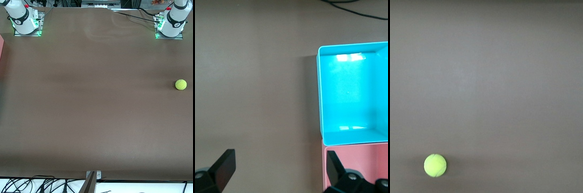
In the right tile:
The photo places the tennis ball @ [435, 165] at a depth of 58.9 cm.
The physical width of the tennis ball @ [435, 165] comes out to 6.8 cm.
